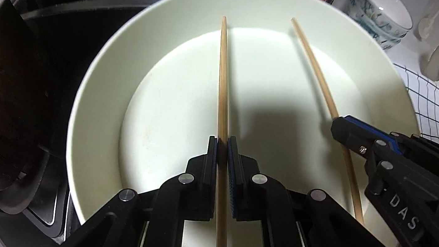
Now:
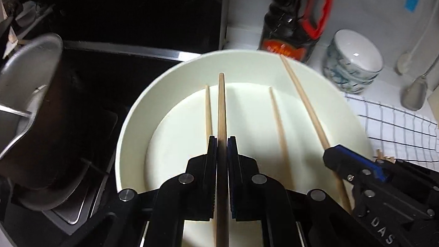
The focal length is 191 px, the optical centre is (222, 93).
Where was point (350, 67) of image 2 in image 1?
[380, 18]
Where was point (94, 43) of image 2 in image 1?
[72, 4]
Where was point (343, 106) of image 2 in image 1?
[383, 62]
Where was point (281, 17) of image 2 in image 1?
out of view
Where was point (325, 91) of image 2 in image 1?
[360, 41]
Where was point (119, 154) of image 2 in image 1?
[72, 138]
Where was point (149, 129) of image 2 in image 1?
[123, 94]
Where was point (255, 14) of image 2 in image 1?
out of view
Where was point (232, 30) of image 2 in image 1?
out of view
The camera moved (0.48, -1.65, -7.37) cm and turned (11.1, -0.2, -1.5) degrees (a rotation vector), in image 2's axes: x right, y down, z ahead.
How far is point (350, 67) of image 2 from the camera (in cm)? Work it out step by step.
In image 1: (380, 18)
Lens distortion: too large to triangulate
Depth by eye: about 26.8 cm
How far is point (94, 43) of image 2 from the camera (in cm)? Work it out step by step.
In image 1: (72, 4)
Lens distortion: too large to triangulate
Depth by eye: about 37.9 cm
